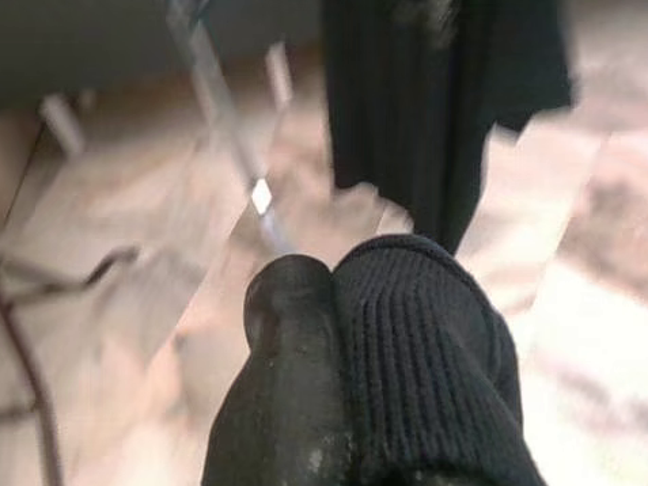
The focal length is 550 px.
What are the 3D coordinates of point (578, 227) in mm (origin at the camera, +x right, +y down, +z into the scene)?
(461, -28, 1019)

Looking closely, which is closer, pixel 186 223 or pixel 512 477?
pixel 512 477

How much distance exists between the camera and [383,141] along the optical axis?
697 mm

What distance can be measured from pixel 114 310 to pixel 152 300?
0.077 meters

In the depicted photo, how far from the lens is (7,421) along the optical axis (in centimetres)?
75.4

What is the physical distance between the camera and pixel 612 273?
0.944 meters

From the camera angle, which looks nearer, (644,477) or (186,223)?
(644,477)

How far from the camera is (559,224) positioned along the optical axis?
1029 millimetres

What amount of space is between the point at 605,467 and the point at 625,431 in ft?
0.213

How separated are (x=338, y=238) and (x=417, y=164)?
460 millimetres

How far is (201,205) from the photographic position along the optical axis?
120.7cm

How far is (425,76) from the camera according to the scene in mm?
542

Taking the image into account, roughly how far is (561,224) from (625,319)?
0.711 ft

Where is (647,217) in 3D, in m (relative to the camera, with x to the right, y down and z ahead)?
(0.582, -0.045, 1.014)

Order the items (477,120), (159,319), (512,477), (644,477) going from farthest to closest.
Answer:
1. (159,319)
2. (644,477)
3. (477,120)
4. (512,477)

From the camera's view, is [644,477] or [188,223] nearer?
[644,477]

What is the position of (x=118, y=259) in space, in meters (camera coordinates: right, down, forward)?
(-0.410, 0.034, 1.068)

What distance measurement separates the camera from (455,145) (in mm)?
580

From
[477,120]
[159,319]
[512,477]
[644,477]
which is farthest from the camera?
[159,319]

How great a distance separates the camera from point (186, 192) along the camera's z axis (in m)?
1.248

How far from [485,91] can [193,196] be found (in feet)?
2.824

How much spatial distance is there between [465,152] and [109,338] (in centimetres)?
72.9

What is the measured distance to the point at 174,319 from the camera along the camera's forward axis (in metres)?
0.995
